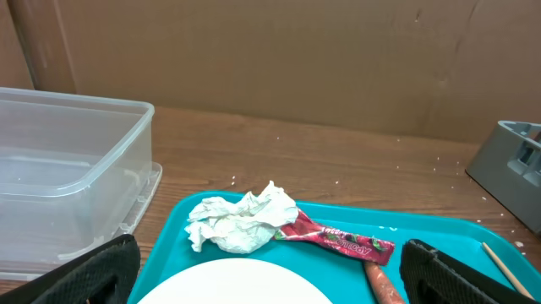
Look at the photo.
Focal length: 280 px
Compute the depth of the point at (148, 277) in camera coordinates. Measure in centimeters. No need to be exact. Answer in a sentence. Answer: The range from the camera to the point at (148, 277) is 24 cm.
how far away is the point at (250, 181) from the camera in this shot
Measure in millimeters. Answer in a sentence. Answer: The point at (250, 181) appears at a camera distance of 408 mm.
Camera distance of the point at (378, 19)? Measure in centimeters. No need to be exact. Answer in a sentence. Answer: The camera is separated from the point at (378, 19) by 51 cm.
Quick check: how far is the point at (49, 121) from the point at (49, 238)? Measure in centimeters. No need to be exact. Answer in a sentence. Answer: The point at (49, 121) and the point at (49, 238) sit about 21 cm from each other.
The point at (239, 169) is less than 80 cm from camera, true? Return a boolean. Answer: True
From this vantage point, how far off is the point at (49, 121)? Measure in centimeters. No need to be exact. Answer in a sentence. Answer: In this image, the depth of the point at (49, 121) is roughly 36 cm.
